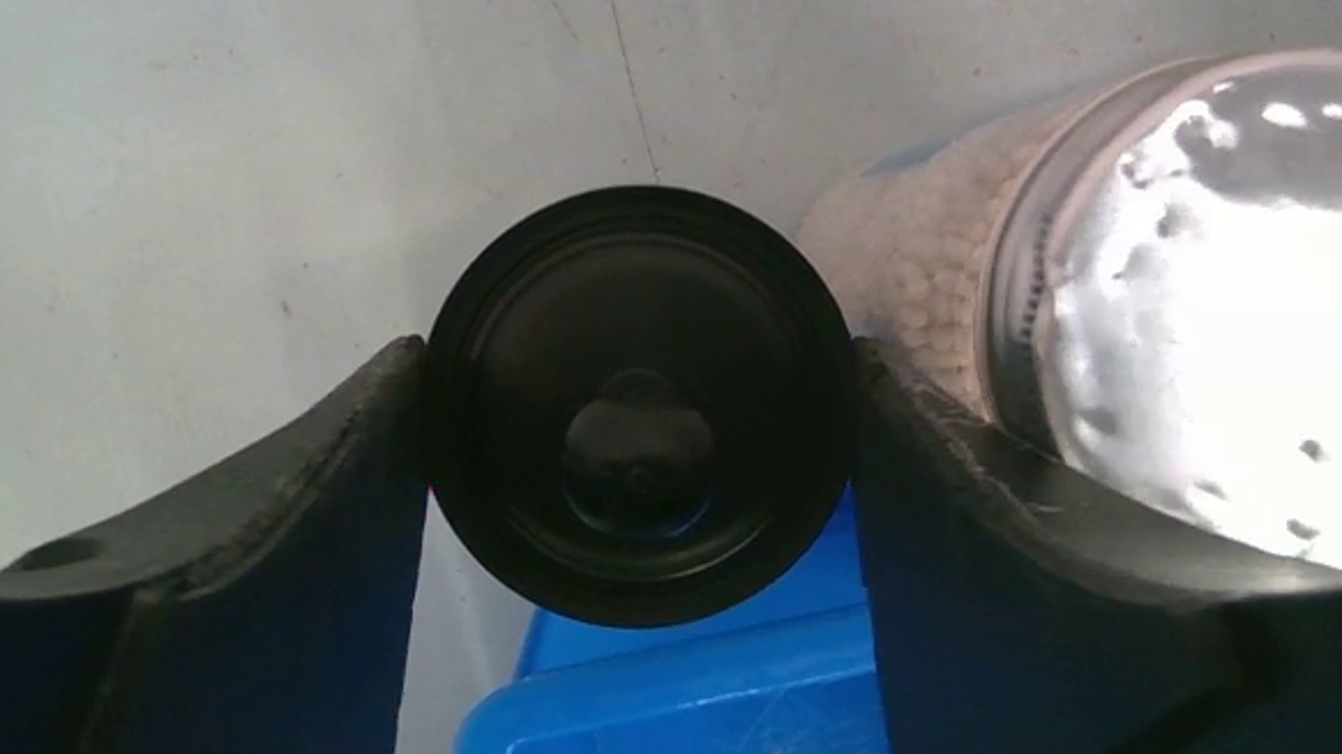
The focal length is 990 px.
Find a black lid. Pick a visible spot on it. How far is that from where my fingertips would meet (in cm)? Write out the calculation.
Where the fingertips would meet: pixel (644, 361), depth ≈ 14.9 cm
Black lid: pixel (639, 377), depth ≈ 13.2 cm
Forward = object depth - fingertip depth = 13.2 - 14.9 = -1.7 cm
Right of the fingertips ≈ 0.0 cm
Down from the fingertips ≈ 0.0 cm
Straight-line distance = √(forward² + right² + down²) = √((-1.7)² + 0.0² + 0.0²) = 1.7 cm
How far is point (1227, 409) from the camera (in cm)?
9.6
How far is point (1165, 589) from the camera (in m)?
0.06
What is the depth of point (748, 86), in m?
0.24
